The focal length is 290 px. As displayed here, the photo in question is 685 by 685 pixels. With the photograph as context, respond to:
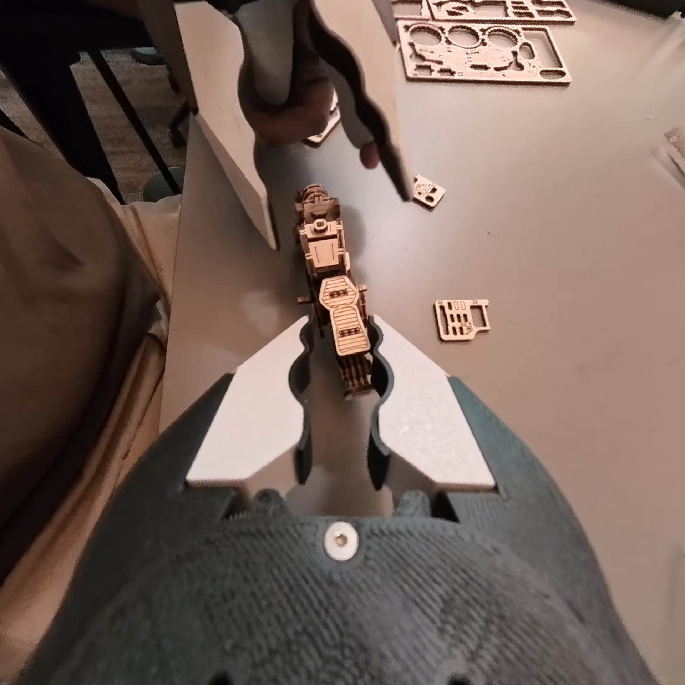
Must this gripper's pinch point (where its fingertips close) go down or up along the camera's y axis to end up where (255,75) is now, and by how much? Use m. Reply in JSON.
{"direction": "up", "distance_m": 0.135}

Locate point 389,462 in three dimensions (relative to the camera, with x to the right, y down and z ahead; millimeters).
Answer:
(12, 29, 71)

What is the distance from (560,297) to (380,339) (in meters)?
0.169

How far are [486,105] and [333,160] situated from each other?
0.164 m

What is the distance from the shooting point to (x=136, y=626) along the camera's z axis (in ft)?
0.134

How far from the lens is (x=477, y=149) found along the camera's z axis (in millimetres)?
249

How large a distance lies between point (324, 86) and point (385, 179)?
7.5cm

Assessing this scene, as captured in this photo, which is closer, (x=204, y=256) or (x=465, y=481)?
(x=465, y=481)

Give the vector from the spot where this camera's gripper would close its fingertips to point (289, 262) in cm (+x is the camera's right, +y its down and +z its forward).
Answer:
(-3.7, -4.1, 4.8)

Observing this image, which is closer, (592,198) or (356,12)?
(356,12)

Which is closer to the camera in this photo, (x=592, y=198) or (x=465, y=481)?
(x=465, y=481)

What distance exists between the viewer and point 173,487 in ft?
0.202

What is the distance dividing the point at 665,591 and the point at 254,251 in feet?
0.987

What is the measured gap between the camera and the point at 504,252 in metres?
0.214

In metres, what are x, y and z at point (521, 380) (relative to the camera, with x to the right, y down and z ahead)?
(0.113, 0.024, 0.181)

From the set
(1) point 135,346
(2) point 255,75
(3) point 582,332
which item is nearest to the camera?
(2) point 255,75

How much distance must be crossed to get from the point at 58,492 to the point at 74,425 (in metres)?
0.049

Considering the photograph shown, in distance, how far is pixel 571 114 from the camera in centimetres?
27.2

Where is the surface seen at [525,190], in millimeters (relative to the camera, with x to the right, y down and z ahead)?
(150, -125, 236)

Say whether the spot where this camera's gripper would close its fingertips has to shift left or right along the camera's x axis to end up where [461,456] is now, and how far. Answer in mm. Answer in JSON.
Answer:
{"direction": "right", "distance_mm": 28}

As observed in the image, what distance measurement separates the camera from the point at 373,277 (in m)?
0.200

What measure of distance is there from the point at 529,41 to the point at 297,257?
357mm

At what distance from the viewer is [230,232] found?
206mm

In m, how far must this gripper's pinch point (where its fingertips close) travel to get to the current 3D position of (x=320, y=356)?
0.037

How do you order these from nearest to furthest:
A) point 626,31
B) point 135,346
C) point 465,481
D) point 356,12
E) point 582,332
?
point 465,481
point 356,12
point 582,332
point 135,346
point 626,31

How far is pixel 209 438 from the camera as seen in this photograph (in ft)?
0.237

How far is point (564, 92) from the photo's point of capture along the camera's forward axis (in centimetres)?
28.2
